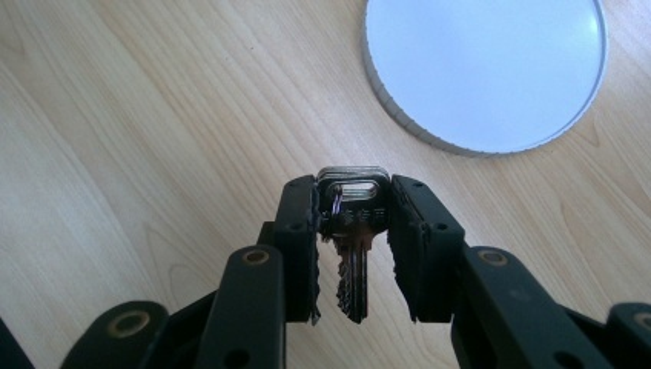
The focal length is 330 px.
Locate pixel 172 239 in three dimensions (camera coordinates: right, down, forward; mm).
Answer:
(-97, 35, 212)

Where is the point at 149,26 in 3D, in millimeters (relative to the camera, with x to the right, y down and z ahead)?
(-119, -106, 224)

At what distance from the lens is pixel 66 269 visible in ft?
0.679

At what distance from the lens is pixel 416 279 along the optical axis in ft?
0.258

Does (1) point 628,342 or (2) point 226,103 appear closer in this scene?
(1) point 628,342

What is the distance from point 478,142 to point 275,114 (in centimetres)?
13.4

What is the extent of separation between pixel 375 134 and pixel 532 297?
176 millimetres

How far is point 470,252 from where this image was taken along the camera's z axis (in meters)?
0.072

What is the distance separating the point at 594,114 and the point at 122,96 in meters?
0.328

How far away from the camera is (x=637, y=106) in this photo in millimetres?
240

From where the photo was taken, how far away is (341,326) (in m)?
0.213

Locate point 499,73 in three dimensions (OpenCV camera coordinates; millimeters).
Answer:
(118, -75, 224)

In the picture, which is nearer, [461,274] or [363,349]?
[461,274]

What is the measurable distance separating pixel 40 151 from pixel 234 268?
223 mm

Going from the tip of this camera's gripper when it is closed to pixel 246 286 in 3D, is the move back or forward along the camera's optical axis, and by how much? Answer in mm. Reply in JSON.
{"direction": "back", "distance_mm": 51}

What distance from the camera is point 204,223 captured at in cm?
21.4

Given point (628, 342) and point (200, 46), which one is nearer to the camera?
point (628, 342)

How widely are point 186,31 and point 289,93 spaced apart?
8.2 centimetres

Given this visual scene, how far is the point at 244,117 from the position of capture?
22.2 centimetres

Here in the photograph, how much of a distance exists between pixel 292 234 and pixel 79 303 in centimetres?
20.5

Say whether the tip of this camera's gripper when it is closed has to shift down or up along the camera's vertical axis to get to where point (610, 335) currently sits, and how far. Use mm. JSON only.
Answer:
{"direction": "down", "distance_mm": 20}

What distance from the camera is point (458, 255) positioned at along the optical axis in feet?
0.245

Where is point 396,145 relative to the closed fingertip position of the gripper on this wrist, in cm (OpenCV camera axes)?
(4.0, -3.3, 11.4)

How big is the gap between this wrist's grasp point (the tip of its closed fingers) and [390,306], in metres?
0.132

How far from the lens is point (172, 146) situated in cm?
21.8
